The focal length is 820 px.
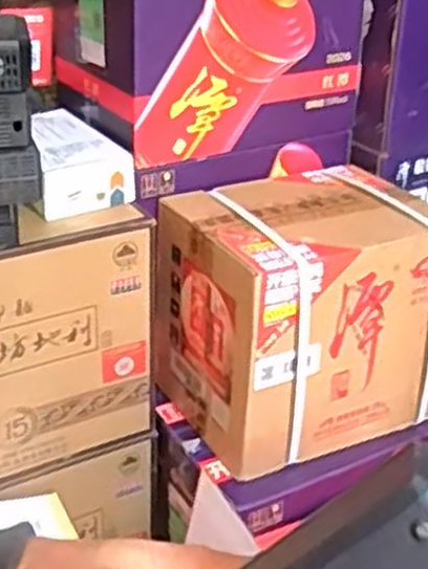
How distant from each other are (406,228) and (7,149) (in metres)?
0.474

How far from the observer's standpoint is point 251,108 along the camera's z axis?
107.6 centimetres

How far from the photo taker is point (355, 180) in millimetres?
1124

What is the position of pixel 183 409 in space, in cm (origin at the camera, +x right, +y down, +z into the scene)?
(-4.3, 16.4, 113.0)

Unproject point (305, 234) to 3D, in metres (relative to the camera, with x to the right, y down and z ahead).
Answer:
(0.108, -0.062, 0.981)

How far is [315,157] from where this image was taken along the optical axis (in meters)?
1.181

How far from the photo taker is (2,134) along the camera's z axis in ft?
2.743

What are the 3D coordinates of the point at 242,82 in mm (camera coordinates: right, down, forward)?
(39, -267, 1055)

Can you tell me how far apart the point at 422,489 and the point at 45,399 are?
819mm

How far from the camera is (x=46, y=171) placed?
94.6 centimetres

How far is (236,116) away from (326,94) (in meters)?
0.144

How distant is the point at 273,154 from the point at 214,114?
120mm

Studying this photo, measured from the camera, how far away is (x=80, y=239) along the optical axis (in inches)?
36.93

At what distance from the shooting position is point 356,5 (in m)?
1.097

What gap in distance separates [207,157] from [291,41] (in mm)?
193

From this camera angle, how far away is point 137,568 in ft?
1.030

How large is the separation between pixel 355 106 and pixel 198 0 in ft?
1.018

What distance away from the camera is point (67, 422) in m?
1.045
